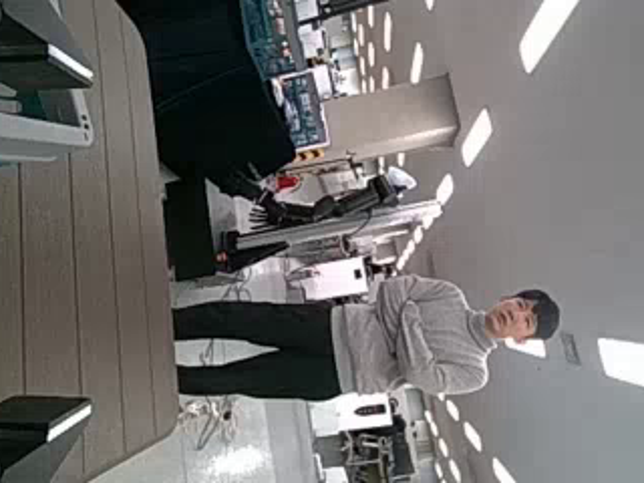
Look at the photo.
Input: Pixel (x=264, y=377) is how far from the camera in meters? Number only.
Output: 1.82
Input: Depth estimate for pixel (x=429, y=318), please. [meters] Number only.
Output: 1.76
Input: Along the viewing direction, how far away is pixel (x=323, y=391) in meters? Number only.
Output: 1.82
Input: At what distance from the camera does pixel (x=427, y=306) appear in meters? Number only.
Output: 1.79
Input: Is the gap between the camera and pixel (x=325, y=353) smaller than 1 m?
Output: No.
Input: What distance is there between pixel (x=369, y=327) and pixel (x=325, y=353) in meters? Number only.
Output: 0.22
Input: Find the distance between pixel (x=357, y=361) and the camera. [meters] Number only.
Output: 1.77
Input: I need to know: is pixel (x=369, y=327) over 4.1 m from the camera?
Output: No.
